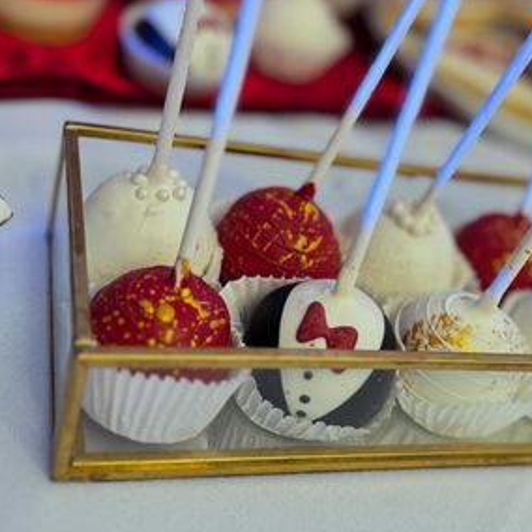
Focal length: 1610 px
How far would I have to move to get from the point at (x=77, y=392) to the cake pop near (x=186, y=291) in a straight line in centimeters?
3.8
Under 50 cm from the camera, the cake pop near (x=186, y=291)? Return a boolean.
True
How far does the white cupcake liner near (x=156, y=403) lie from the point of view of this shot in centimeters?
38.3
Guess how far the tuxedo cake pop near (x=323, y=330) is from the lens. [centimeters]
39.8
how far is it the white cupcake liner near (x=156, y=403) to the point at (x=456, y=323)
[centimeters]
8.4
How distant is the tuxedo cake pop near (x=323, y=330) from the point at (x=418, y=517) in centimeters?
5.8
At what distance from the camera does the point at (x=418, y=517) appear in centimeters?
41.6
